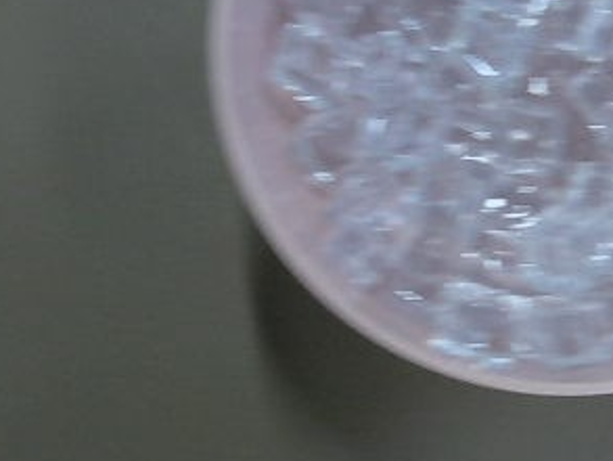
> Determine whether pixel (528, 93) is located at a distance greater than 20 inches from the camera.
no
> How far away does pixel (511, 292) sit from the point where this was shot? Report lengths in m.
0.310
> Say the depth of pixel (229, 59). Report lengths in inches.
12.3
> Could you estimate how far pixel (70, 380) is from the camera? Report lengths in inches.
14.9
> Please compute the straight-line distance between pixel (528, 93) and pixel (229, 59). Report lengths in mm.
105
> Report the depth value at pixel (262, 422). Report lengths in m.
0.371
